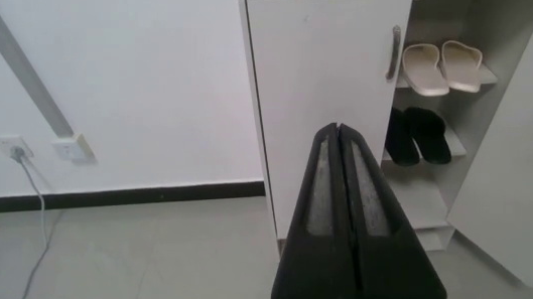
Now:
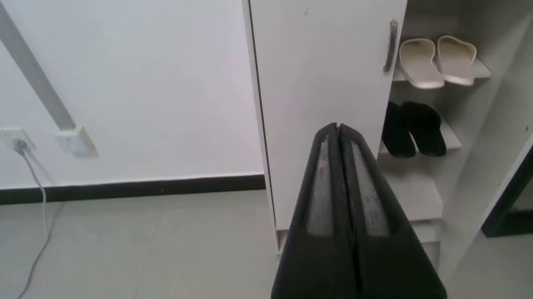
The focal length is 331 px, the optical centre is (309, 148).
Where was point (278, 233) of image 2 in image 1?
[280, 241]
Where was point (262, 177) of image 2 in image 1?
[262, 183]
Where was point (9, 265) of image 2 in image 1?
[7, 274]
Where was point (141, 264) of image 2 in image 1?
[140, 273]
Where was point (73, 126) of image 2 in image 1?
[71, 133]
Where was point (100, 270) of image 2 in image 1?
[98, 279]
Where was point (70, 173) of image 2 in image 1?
[68, 180]
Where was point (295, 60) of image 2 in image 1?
[295, 68]
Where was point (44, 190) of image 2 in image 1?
[43, 198]
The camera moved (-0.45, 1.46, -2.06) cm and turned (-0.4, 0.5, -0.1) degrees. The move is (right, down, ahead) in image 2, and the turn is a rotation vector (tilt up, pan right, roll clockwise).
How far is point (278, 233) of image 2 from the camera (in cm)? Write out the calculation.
In image 1: (280, 241)
Lens distortion: small
With the camera's turn undone = (280, 241) rotated by (0.4, -0.5, 0.1) degrees = (277, 239)
Parallax in y = 239 − 233 = 6 px, too small to triangulate
Estimated depth ≈ 104.2 cm
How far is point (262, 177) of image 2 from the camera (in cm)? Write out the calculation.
In image 1: (262, 183)
Lens distortion: small
With the camera's turn undone = (262, 183) rotated by (0.4, -0.5, 0.1) degrees = (259, 181)
Parallax in y = 181 − 177 = 4 px, too small to triangulate
Estimated depth ≈ 126.9 cm
